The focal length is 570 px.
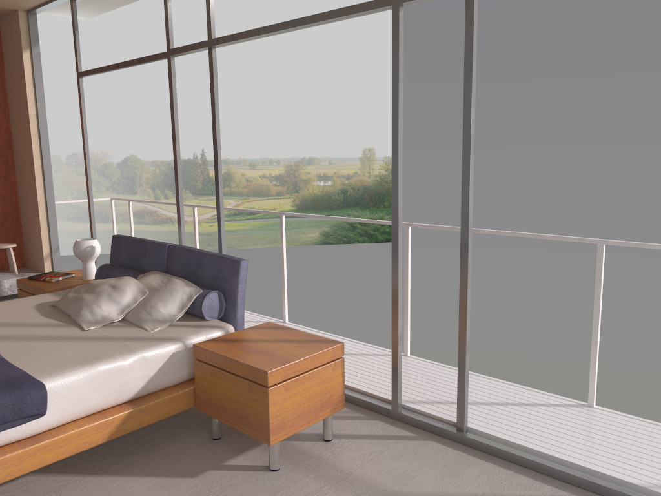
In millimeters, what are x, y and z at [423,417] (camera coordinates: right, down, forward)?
(544, 994, 3359)

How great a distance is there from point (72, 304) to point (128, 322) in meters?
0.44

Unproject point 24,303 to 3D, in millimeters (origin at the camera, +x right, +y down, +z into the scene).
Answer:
(-2190, 399, 4094)

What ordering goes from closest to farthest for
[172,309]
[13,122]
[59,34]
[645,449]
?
1. [645,449]
2. [172,309]
3. [13,122]
4. [59,34]

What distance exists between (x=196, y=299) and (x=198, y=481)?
3.75ft

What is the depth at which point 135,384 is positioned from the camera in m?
3.04

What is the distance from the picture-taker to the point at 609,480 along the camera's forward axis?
2.71 m

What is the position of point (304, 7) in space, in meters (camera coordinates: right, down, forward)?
(-1.03, -9.51, 22.64)

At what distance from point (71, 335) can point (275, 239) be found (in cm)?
2066

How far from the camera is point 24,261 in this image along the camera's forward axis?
6.98 metres

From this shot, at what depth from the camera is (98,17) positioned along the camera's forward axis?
21.7m

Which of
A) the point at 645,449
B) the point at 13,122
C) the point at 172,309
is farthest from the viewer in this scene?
the point at 13,122

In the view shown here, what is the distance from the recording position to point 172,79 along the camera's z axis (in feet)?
14.9

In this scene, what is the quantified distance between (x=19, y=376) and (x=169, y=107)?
2132 centimetres

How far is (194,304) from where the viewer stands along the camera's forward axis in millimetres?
3606

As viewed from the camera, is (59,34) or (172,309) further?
(59,34)

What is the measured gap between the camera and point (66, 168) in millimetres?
22377

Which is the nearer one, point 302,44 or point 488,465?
point 488,465

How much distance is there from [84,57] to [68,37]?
91cm

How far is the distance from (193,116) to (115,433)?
21192mm

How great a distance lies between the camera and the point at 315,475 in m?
2.89

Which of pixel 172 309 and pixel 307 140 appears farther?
pixel 307 140

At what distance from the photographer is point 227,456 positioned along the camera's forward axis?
10.1ft
